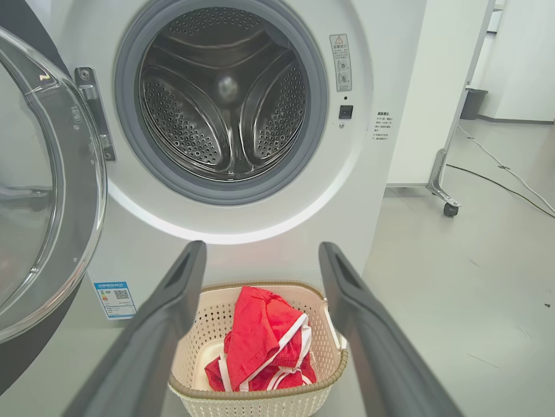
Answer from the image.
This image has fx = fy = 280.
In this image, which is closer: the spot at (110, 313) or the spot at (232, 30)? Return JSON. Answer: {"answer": "spot at (232, 30)"}
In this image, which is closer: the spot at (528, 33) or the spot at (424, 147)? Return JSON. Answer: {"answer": "spot at (424, 147)"}
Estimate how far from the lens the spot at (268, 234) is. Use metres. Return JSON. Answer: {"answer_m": 0.560}
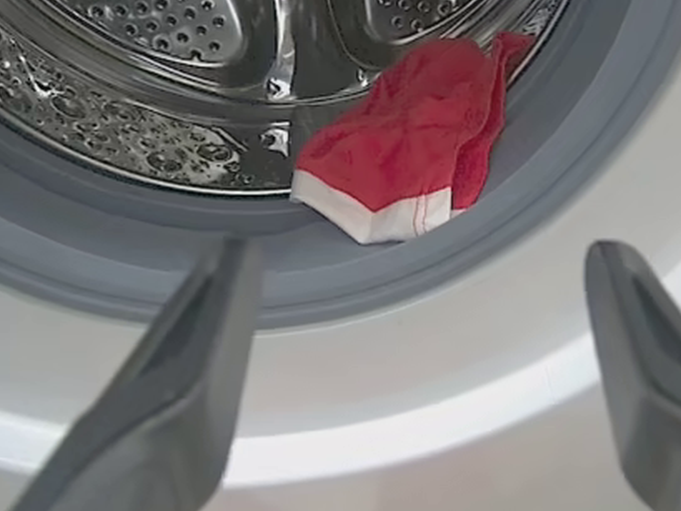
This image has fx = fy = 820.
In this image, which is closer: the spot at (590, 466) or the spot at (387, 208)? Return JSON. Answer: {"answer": "spot at (387, 208)"}
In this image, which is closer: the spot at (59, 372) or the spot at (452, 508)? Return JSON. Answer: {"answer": "spot at (59, 372)"}
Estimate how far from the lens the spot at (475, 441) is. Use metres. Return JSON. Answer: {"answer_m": 0.385}
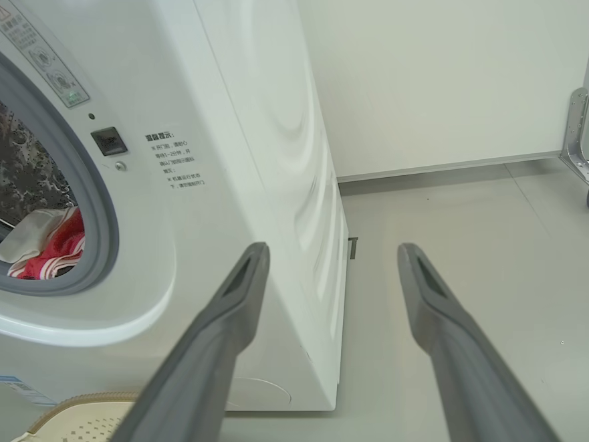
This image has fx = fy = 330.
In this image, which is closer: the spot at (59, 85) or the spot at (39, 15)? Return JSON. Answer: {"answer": "spot at (39, 15)"}
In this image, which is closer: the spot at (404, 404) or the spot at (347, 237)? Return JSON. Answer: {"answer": "spot at (404, 404)"}
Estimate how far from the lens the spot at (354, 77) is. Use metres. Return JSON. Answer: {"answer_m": 0.787}
